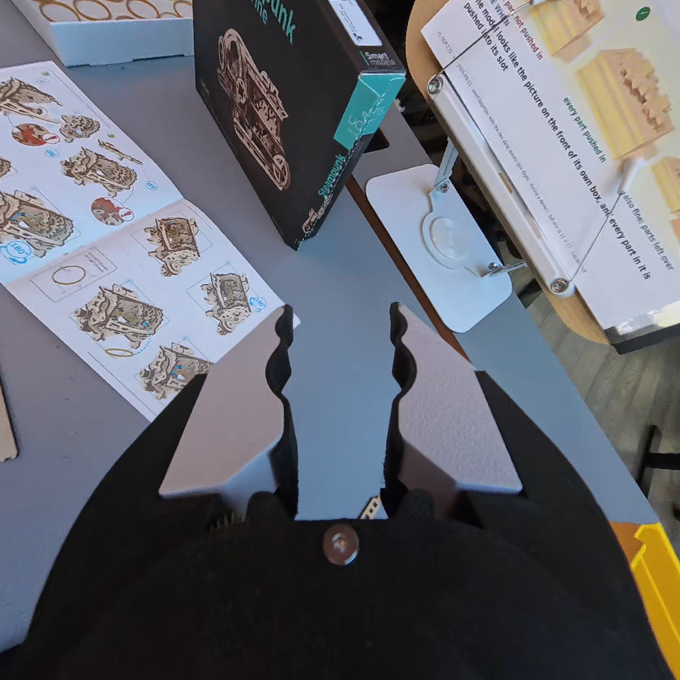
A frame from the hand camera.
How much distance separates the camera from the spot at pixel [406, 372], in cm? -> Estimated at 10.0cm.
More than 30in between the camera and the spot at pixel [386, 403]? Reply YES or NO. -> NO
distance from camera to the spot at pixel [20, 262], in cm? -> It's 21.1cm away.
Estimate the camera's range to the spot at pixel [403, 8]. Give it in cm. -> Close to 176.1cm.
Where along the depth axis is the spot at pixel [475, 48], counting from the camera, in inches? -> The depth is 8.9in.
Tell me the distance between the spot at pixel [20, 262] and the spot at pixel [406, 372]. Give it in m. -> About 0.273m apart.
